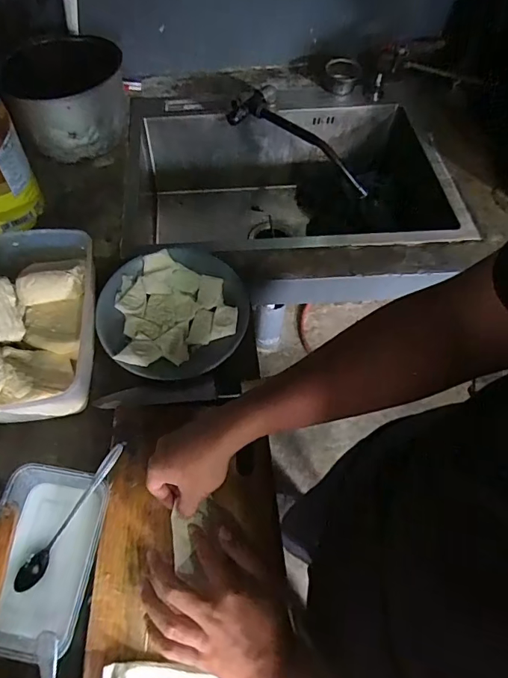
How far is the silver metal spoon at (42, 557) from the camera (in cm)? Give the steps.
Opposite edges: (124, 448), (14, 590)
Actual span across the view ≈ 20.2 cm
Span in pixels = √((124 - 14)² + (590 - 448)²) = 180 px
Focal length ≈ 440 px
Distance = focal length · actual span / span in pixels = 440 · 20.2 / 180 = 49.4 cm
